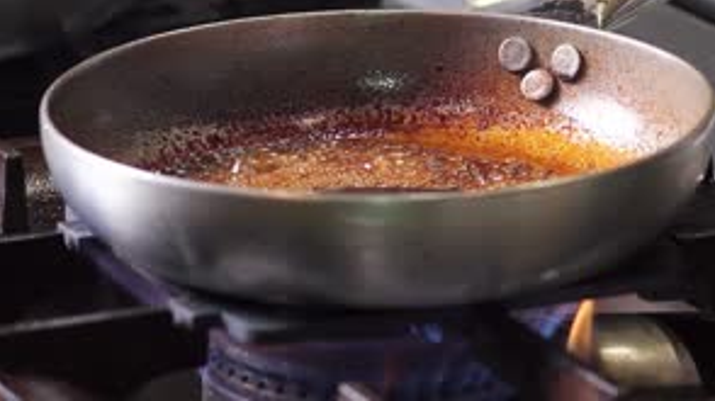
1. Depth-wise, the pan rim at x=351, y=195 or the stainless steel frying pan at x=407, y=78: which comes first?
the pan rim
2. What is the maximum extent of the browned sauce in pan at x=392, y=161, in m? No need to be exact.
~0.19 meters
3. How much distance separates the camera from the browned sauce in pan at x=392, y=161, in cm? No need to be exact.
~149 centimeters
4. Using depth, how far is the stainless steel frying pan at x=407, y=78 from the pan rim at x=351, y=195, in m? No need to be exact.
~0.23 meters
